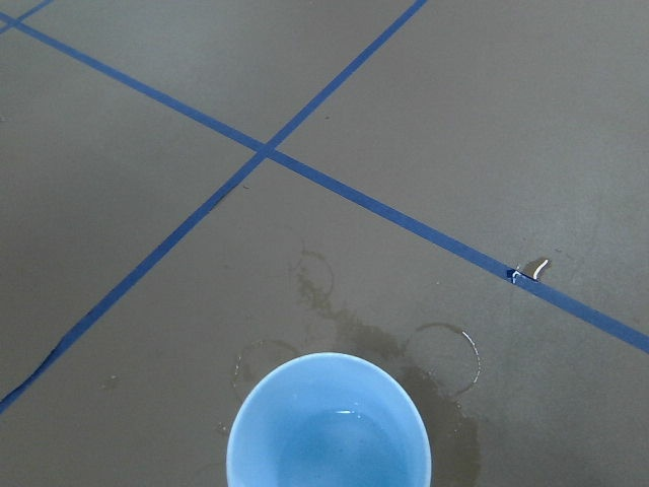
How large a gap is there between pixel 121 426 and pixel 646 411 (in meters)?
0.289

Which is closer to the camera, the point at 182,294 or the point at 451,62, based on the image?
the point at 182,294

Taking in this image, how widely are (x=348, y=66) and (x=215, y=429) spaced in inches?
12.65

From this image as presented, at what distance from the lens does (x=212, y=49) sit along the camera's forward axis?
18.28 inches

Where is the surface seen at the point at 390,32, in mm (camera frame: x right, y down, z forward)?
(63, -199, 446)

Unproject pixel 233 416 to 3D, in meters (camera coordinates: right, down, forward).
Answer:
(-0.052, 0.100, 0.267)

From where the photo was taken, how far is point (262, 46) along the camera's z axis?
18.01 inches

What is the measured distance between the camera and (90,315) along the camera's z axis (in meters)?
0.313

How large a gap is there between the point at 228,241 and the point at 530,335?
0.205m

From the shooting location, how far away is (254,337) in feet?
0.955

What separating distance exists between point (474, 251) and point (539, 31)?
0.248 metres

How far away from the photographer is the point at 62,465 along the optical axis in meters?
0.262

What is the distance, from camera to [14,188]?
38.8cm

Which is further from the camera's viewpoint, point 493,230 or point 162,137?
point 162,137

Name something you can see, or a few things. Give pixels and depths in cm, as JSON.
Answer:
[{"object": "blue cup", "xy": [329, 421], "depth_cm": 24.6}]

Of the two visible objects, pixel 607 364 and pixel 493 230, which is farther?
pixel 493 230

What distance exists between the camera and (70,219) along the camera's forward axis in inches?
14.26

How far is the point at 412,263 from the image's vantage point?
30.8 centimetres
